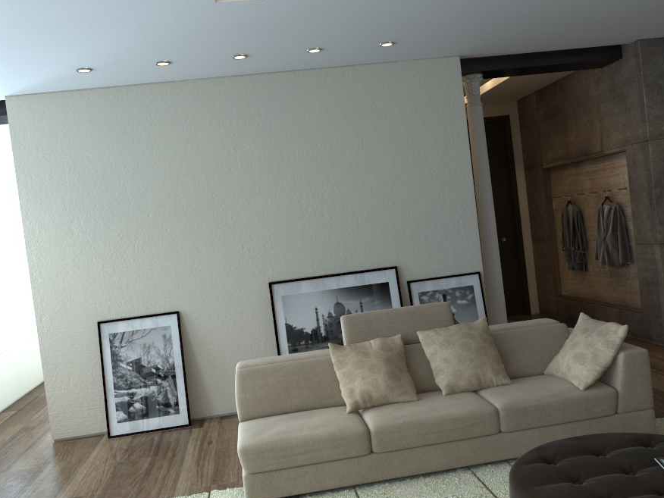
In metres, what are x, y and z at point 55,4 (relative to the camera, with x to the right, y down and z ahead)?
(-1.56, -1.38, 3.80)

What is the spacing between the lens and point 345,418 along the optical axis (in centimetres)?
412

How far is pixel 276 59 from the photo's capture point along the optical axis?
220 inches

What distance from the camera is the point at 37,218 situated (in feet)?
19.0

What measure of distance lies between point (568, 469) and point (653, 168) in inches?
172

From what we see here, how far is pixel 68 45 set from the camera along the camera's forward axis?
4.58 metres

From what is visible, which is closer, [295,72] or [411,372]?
[411,372]

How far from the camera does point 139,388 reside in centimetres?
580

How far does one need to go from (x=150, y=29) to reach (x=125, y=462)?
3116 millimetres

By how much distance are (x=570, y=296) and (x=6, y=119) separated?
6751 millimetres

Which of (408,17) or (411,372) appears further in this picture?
(408,17)

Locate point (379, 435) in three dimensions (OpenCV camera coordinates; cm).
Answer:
(28, 109, 394)

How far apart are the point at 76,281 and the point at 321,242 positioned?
2.16 metres

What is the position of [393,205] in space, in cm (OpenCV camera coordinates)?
(57, -40, 617)

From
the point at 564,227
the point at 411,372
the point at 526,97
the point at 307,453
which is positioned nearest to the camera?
the point at 307,453

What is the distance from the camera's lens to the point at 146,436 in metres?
5.66

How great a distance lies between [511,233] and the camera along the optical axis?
31.0ft

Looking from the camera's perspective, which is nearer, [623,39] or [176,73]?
[176,73]

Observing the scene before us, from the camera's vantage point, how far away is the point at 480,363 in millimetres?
4420

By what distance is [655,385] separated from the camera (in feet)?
17.6

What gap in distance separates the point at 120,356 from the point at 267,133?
2.33 m

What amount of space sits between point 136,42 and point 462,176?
3110mm

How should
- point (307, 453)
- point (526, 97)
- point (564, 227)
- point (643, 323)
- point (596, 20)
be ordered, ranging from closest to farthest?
1. point (307, 453)
2. point (596, 20)
3. point (643, 323)
4. point (564, 227)
5. point (526, 97)
